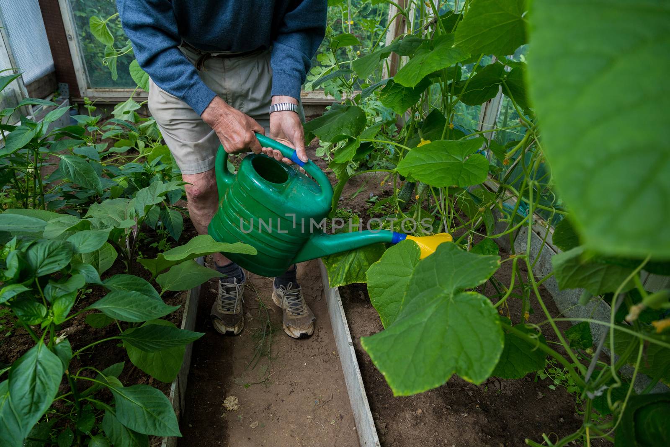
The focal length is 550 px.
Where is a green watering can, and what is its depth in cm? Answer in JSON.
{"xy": [286, 214], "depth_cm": 134.6}
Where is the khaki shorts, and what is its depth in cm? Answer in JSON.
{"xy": [231, 88], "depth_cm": 166.2}
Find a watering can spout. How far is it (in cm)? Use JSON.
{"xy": [364, 241], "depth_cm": 142.4}
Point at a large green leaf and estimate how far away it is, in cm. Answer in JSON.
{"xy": [440, 326], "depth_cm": 82.8}
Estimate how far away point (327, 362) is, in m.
1.710
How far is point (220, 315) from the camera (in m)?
1.782
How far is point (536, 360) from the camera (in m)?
1.111
